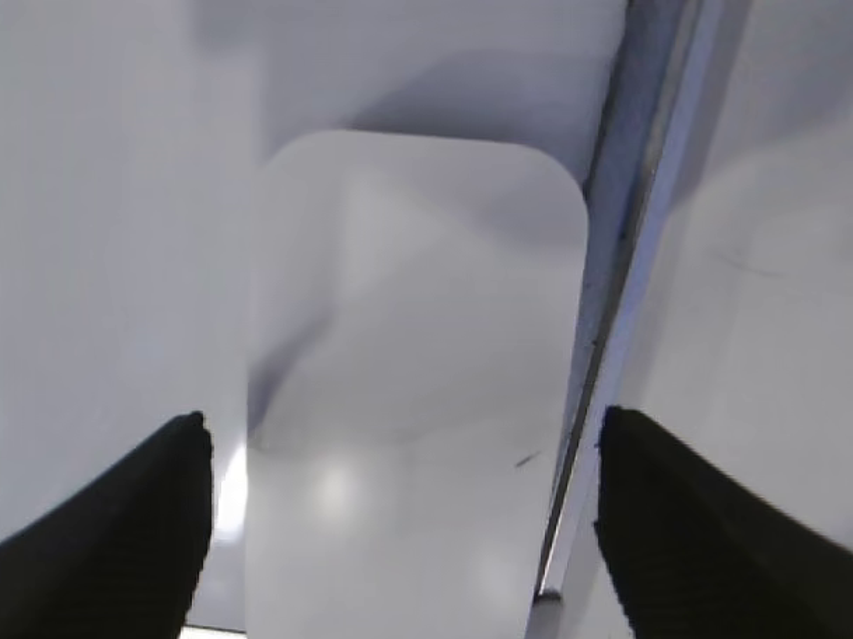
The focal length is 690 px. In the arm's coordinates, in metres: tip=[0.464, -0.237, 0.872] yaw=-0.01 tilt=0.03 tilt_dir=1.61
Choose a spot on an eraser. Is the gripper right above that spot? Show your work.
Eraser: at (412, 422)
Spot straight below the gripper: (399, 399)
Error right in the picture: about 0.003 m
Error up in the picture: about -0.005 m
Picture right, in the arm's axes = (cos(yaw), sin(yaw)) = (cos(-0.01), sin(-0.01)) = (1.000, -0.010)
Picture up, in the arm's axes = (-sin(yaw), cos(yaw)) = (0.010, 1.000)
Move = error right * picture right + error up * picture up = 0.003 * (1.000, -0.010) + (-0.005) * (0.010, 1.000) = (0.003, -0.005) m
New position = tip + move = (0.464, -0.237) + (0.003, -0.005) = (0.467, -0.242) m
Distance to move = sqrt(0.003^2 + (-0.005)^2) = 0.006 m
Lined up (within 0.02 m)? 0.006 < 0.02, so yes
